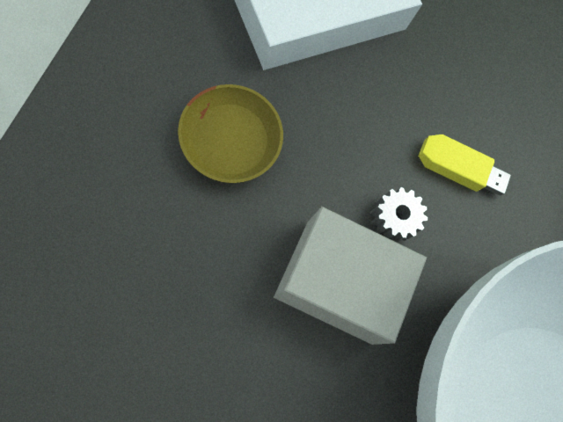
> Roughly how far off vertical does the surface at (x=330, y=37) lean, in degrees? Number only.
0
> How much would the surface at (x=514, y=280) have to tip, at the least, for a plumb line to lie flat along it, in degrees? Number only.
35
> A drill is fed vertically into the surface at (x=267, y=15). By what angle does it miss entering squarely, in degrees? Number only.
0
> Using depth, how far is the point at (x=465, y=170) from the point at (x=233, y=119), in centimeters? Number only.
12.5
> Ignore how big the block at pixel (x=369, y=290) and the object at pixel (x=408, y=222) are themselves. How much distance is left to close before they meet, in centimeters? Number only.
1.0
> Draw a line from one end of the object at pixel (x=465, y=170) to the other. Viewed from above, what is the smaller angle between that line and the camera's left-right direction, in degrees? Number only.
24
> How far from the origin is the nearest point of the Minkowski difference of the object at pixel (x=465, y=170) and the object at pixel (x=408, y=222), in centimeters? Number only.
2.2
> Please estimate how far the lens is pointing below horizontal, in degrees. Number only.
73
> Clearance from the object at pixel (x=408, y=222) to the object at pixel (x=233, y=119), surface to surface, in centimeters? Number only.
5.6
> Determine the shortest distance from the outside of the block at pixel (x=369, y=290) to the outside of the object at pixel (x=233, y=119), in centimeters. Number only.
3.2
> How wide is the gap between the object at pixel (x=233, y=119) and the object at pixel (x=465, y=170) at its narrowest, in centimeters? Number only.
7.6
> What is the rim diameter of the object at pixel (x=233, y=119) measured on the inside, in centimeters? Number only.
4.9
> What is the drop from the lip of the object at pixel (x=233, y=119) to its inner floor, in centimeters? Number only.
0.9
